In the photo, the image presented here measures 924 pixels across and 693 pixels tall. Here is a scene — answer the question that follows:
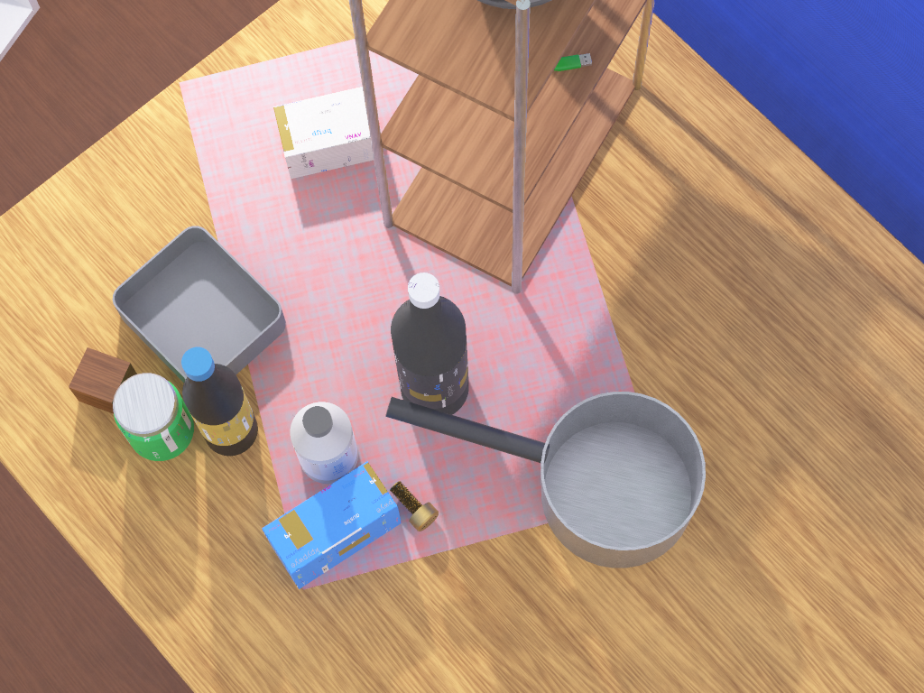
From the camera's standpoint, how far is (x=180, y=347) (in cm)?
197.0

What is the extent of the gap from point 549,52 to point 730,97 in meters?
0.505

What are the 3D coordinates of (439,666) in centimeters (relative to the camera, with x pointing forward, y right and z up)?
(184.9, -2.3, -33.6)

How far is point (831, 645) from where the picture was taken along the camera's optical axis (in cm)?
184.7

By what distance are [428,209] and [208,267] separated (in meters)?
0.258

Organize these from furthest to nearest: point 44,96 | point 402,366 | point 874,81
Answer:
point 44,96
point 874,81
point 402,366

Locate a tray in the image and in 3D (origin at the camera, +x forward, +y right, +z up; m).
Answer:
(198, 304), at (1.987, -0.297, 0.047)

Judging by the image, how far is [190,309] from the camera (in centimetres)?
198.5

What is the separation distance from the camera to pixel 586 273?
78.46 inches

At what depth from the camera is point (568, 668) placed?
1.845m

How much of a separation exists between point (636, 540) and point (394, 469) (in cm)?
27.2

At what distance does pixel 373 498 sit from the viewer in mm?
1833

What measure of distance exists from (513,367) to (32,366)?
53.9 cm

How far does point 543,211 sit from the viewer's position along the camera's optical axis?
2.011 meters

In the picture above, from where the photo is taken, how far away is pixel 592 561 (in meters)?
1.874

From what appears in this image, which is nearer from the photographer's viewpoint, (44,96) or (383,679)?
(383,679)

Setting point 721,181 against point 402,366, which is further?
point 721,181

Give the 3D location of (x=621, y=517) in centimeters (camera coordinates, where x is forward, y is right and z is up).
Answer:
(189.3, 17.1, -18.4)

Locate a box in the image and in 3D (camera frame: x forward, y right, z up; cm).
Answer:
(333, 524), at (182.4, -13.3, -18.5)
